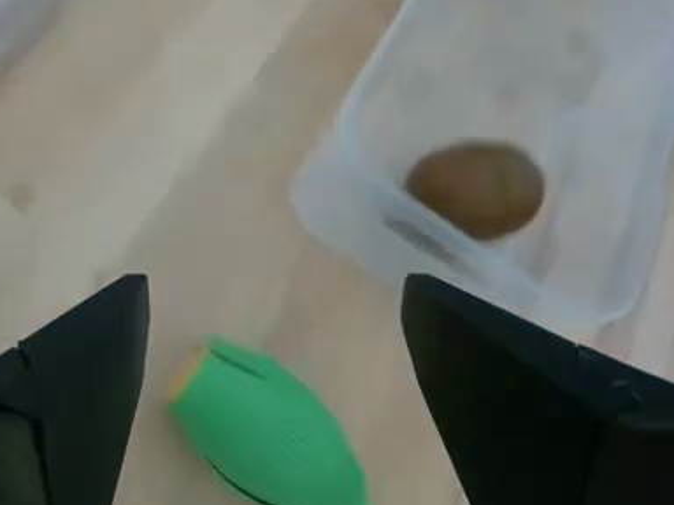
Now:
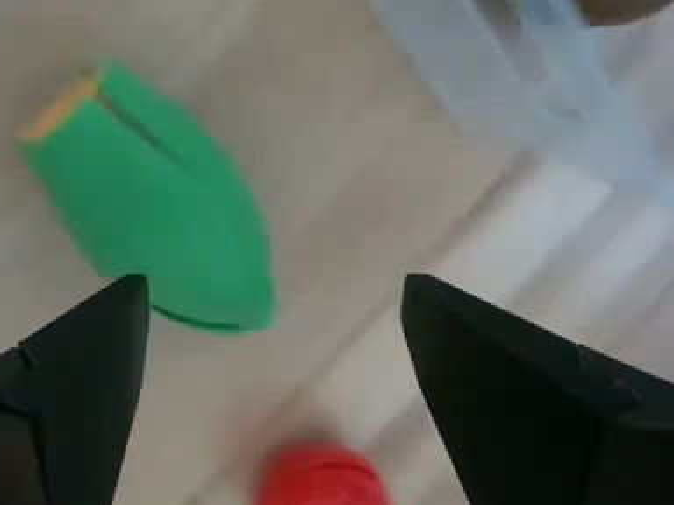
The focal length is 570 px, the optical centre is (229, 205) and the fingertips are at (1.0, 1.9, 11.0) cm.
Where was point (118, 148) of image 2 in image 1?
[230, 384]
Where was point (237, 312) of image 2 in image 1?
[340, 498]
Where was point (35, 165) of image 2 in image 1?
[178, 417]
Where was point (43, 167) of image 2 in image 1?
[183, 416]
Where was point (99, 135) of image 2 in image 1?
[217, 379]
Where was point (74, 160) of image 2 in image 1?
[204, 404]
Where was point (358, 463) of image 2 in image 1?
out of view
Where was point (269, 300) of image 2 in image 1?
[362, 491]
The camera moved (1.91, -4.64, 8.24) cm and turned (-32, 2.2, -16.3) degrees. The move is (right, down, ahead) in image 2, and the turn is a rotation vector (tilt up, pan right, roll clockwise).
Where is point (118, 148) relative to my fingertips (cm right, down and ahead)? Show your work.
Match in image 1: (230, 384)
Lens distortion: small
Corrected for the turn = (230, 384) rotated by (32, -2.2, 16.3) degrees = (204, 51)
Parallax in y = 51 - 148 = -97 px
Pixels from centre = 51 - 205 = -154 px
Depth = (focal length · move down - pixels from centre · move ahead) / parallax = (570 · (-4.64) - (-154) · 8.24) / (-97) = (-2644.8 - (-1268.96)) / (-97) = -1375.84 / (-97) = 14.2 cm
Right of the camera = (x - centre x) · depth / focal length = (118 - 229) · 14.2 / 570 = -2.8 cm
Down from the camera = (y - centre y) · depth / focal length = (148 - 205) · 14.2 / 570 = -1.4 cm
From the fingertips = (right, down, depth) - fingertips = (-2.8, -1.4, 14.2) - (1.0, 1.9, 11.0) = (-3.8, -3.3, 3.2) cm
Would closing now pinch that exact spot? no
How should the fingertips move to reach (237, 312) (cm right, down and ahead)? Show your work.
Match in image 1: (340, 498)
Lens distortion: small
Corrected for the turn = (340, 498) rotated by (32, -2.2, 16.3) degrees = (272, 174)
Parallax in y = 174 - 312 = -138 px
Pixels from centre = 174 - 205 = -31 px
Depth = (focal length · move down - pixels from centre · move ahead) / parallax = (570 · (-4.64) - (-31) · 8.24) / (-138) = (-2644.8 - (-255.44)) / (-138) = -2389.36 / (-138) = 17.3 cm
Right of the camera = (x - centre x) · depth / focal length = (237 - 229) · 17.3 / 570 = 0.2 cm
Down from the camera = (y - centre y) · depth / focal length = (312 - 205) · 17.3 / 570 = 3.2 cm
From the fingertips = (right, down, depth) - fingertips = (0.2, 3.2, 17.3) - (1.0, 1.9, 11.0) = (-0.8, 1.3, 6.3) cm
Would closing now pinch that exact spot? no
